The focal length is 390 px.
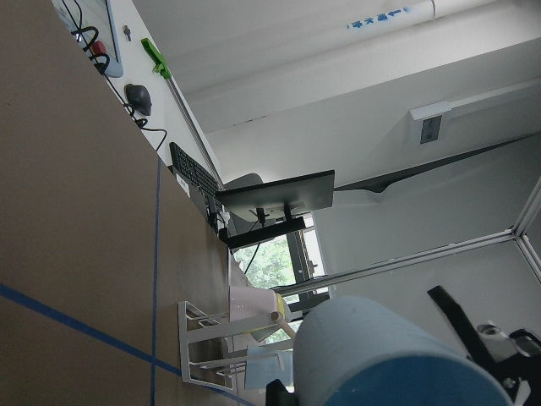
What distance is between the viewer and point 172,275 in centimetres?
69.6

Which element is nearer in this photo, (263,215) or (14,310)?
(14,310)

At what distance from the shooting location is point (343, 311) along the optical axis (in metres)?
0.217

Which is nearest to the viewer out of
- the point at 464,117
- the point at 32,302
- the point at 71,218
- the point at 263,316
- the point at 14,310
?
the point at 14,310

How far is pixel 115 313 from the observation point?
49.0 centimetres

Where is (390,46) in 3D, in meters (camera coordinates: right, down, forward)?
(0.737, -0.985, 2.429)

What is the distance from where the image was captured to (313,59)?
2.517m

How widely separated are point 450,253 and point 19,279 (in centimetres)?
127.6

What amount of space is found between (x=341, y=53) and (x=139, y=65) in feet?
5.587

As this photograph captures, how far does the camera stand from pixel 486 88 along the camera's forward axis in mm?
2481

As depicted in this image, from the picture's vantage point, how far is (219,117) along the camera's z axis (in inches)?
96.11

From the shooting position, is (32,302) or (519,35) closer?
(32,302)

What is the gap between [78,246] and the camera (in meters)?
0.452

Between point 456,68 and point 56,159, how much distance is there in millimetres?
2414

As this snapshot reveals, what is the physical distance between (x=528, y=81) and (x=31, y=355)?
9.715 feet

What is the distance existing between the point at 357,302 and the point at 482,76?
8.631 feet

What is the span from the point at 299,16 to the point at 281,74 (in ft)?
1.516

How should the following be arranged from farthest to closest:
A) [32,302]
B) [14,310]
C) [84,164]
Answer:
1. [84,164]
2. [32,302]
3. [14,310]

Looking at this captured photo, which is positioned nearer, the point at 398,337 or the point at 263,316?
the point at 398,337

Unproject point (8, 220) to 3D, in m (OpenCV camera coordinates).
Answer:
(-0.241, 0.014, 0.360)

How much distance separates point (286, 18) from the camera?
103.44 inches

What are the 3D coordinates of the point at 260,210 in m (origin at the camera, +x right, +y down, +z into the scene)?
(-0.032, 0.015, 1.232)

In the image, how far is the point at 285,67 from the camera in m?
2.536
